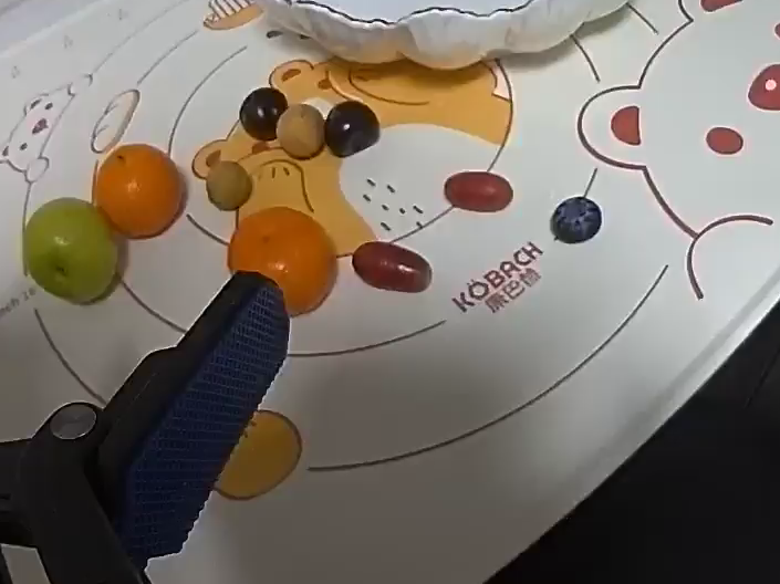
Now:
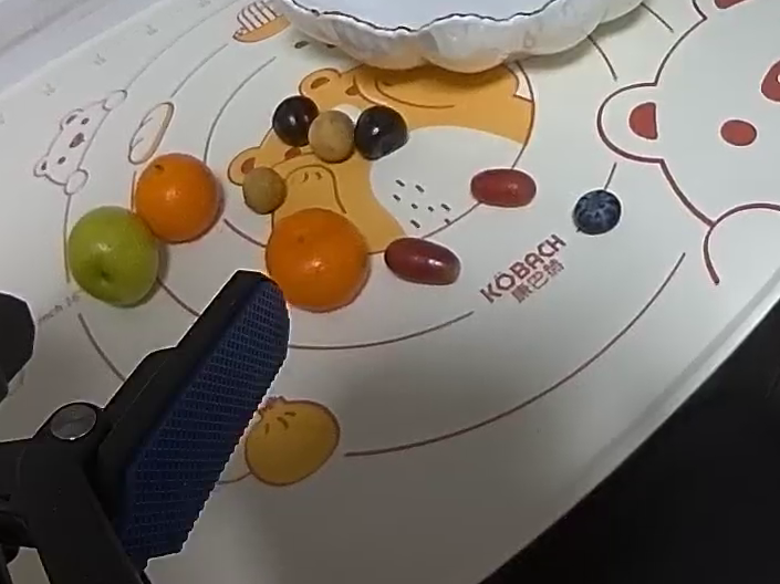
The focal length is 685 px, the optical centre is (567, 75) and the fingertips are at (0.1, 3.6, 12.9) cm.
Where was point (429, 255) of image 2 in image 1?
[399, 260]
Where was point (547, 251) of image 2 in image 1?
[523, 259]
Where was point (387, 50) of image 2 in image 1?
[363, 42]
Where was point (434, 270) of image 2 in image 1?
[404, 276]
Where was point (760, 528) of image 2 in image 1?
[745, 545]
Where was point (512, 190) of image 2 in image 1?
[488, 194]
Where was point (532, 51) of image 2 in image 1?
[513, 49]
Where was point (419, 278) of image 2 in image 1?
[389, 284]
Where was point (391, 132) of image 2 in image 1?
[362, 128]
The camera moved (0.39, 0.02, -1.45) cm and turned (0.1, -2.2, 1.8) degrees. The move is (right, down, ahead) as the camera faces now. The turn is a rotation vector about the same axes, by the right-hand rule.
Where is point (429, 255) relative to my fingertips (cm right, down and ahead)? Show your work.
Same point in image 1: (399, 260)
Lens distortion: small
Corrected for the turn = (399, 260) rotated by (-0.1, 2.2, -1.8) degrees = (432, 264)
Shift in y = 264 - 255 = 9 px, too small to triangulate
Depth ~ 28.4 cm
Right of the camera ~ -5.9 cm
Down from the camera ~ 7.8 cm
Offset = (right, down, depth) - fingertips = (-5.9, 7.8, 28.4) - (0.1, 3.6, 12.9) = (-6.0, 4.2, 15.5) cm
Between the fingers? no
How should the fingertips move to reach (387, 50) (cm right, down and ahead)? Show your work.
Same point in image 1: (363, 42)
Lens distortion: small
Corrected for the turn = (363, 42) rotated by (-0.1, 2.2, -1.8) degrees = (390, 49)
Shift in x = 390 - 387 = 3 px, too small to triangulate
Depth ~ 34.9 cm
Right of the camera ~ -9.4 cm
Down from the camera ~ -1.3 cm
Offset = (right, down, depth) - fingertips = (-9.4, -1.3, 34.9) - (0.1, 3.6, 12.9) = (-9.5, -4.9, 22.0) cm
Between the fingers? no
